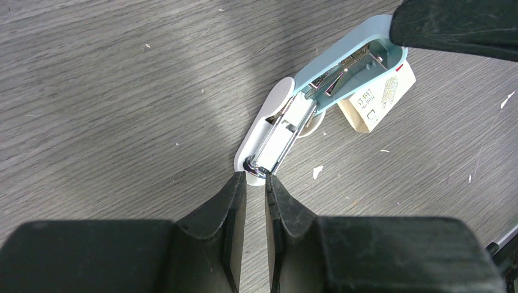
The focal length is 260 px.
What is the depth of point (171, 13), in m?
0.136
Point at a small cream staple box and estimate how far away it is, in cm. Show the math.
Location: (369, 104)
Opposite edges: (348, 120), (415, 79)
Span in the image = √((415 − 348)² + (120 − 79)²) = 79 px
Actual span ≈ 5.6 cm
Depth = focal length × actual span / span in the image = 260 × 5.6 / 79 = 18.4 cm
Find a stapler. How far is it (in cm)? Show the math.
Location: (364, 58)
Opposite edges: (234, 165), (388, 32)
Span in the image = √((388 − 234)² + (165 − 32)²) = 203 px
Actual span ≈ 10.2 cm
Depth = focal length × actual span / span in the image = 260 × 10.2 / 203 = 13.1 cm
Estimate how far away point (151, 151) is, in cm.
14.2
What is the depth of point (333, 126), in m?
0.186
